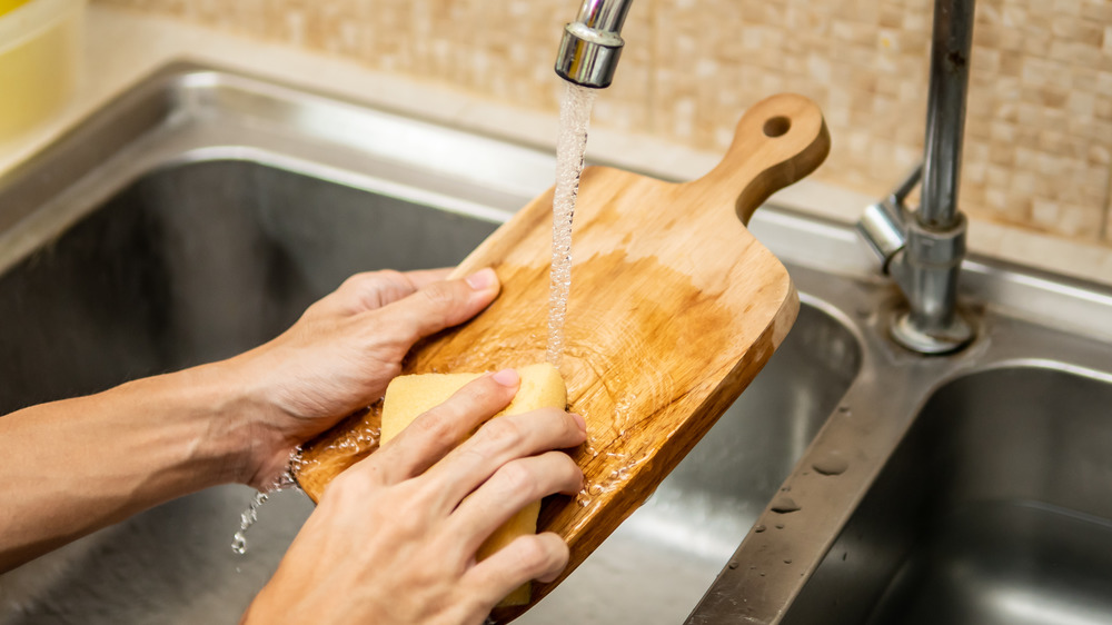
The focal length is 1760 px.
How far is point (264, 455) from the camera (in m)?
0.878
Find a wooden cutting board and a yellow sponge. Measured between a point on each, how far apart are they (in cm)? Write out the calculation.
Wooden cutting board: pixel (631, 317), depth ≈ 84.9 cm
Yellow sponge: pixel (524, 402), depth ≈ 80.4 cm
Gap across the image ≈ 6.4 cm
Depth gap = 84.9 − 80.4 = 4.5 cm
Distance = √(gap across the image² + depth gap²) = √(6.4² + 4.5²) = 7.8 cm
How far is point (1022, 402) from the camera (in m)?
0.926
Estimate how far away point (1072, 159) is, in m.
0.956
